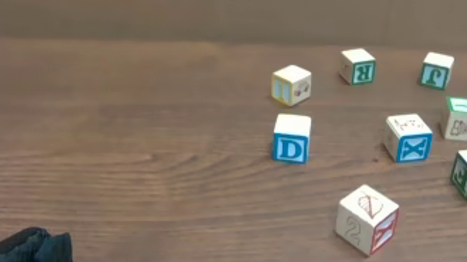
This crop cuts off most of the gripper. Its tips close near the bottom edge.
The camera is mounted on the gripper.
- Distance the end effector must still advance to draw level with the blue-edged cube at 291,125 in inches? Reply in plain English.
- Looking down the gripper's axis, the fingertips are behind the blue-edged cube at 291,125 by 10.8 inches.
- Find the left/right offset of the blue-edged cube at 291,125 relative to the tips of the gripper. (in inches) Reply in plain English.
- The lateral offset of the blue-edged cube at 291,125 from the gripper fingertips is 0.3 inches right.
